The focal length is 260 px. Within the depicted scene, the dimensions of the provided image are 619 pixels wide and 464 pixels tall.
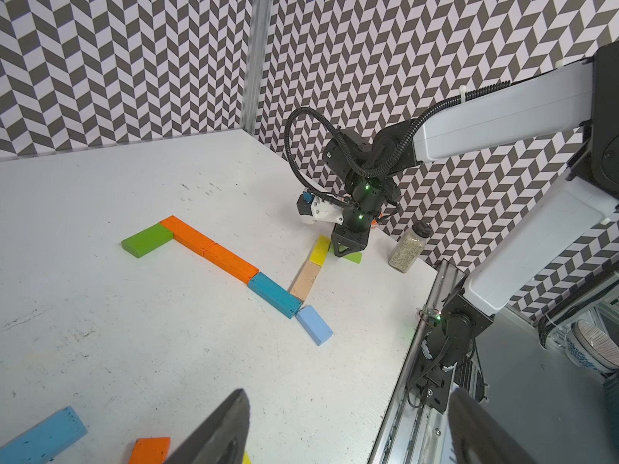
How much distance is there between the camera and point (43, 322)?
32.7cm

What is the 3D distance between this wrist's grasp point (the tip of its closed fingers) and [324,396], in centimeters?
30.0

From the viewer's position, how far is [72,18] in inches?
19.29

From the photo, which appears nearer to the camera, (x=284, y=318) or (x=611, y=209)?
(x=611, y=209)

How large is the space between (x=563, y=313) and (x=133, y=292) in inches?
33.93

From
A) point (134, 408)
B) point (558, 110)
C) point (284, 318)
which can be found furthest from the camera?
point (284, 318)

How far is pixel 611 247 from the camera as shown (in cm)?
48.1

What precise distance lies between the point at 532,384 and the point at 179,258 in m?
0.700

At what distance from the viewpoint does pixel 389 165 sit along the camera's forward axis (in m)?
0.364

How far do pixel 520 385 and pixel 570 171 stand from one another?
42.9 cm

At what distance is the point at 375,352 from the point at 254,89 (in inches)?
30.31

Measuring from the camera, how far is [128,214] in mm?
476

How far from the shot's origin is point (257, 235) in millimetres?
533

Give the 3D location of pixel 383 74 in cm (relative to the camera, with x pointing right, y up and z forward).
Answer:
(18.2, 35.0, 62.5)

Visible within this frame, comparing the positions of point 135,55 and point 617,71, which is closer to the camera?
point 617,71

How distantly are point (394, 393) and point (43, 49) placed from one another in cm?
74.6

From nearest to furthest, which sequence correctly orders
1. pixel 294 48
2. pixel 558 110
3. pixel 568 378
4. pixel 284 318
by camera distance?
pixel 558 110 < pixel 284 318 < pixel 568 378 < pixel 294 48

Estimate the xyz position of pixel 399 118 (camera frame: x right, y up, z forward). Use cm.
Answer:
(22.5, 25.8, 63.4)

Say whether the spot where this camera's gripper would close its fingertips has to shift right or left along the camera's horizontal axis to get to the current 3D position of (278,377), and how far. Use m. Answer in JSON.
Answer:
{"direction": "left", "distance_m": 0.051}

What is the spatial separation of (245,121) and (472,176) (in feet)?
2.224

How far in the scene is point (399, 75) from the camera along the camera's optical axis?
0.605m

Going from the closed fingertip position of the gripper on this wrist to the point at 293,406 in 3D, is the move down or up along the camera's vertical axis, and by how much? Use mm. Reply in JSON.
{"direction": "down", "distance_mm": 156}

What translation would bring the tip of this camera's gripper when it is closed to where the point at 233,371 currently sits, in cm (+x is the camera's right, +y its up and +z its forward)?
(-10.8, -11.5, 24.9)

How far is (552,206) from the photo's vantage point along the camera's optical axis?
0.822ft

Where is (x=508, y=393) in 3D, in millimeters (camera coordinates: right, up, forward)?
(371, -282, 429)

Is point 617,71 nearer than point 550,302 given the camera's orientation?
Yes

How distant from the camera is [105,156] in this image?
0.558m
